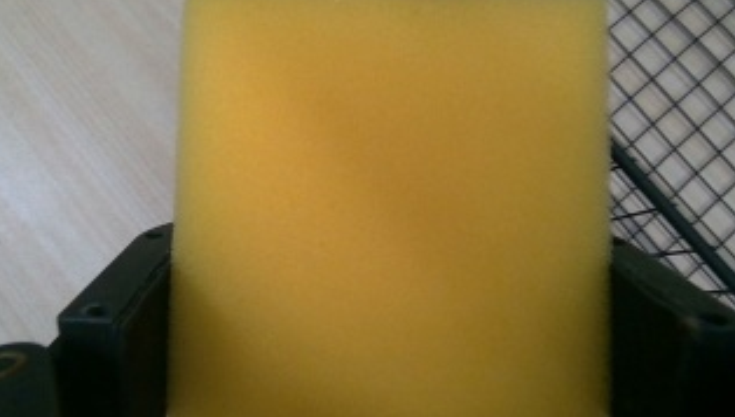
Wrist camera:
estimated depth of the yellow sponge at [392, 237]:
0.073 meters
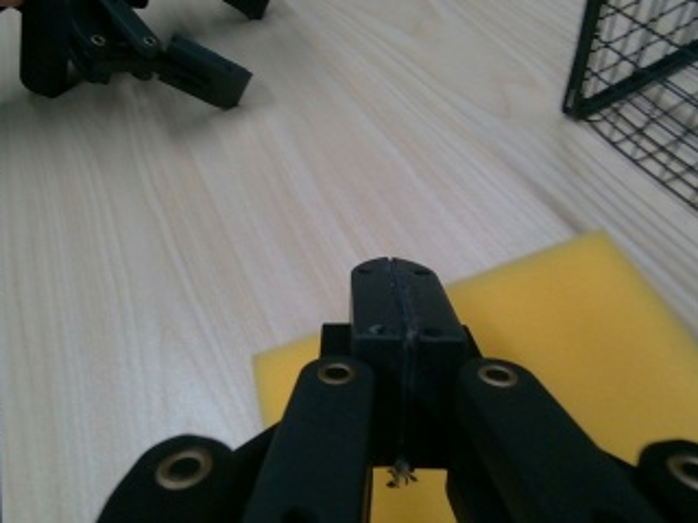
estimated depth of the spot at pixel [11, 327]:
0.200 meters
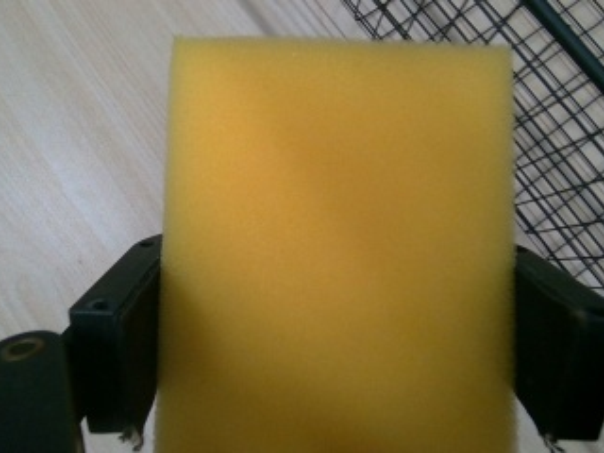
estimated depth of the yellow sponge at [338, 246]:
0.073 meters
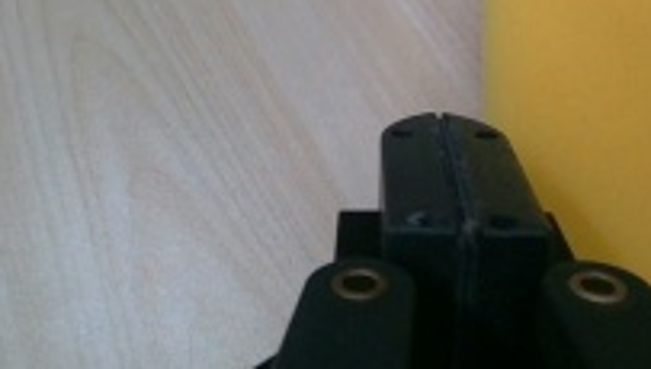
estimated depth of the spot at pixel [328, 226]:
0.146 meters
